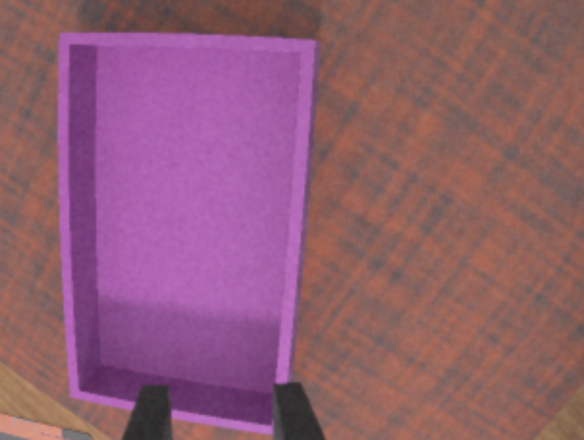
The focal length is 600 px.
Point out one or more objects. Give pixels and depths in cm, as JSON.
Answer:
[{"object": "tray", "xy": [184, 217], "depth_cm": 24.7}]

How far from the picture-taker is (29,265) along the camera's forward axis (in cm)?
26.6

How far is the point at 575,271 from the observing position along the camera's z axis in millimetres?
236

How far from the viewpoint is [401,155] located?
0.23 meters

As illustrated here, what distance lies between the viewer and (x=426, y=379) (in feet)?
0.84

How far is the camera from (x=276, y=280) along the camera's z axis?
24.9 centimetres
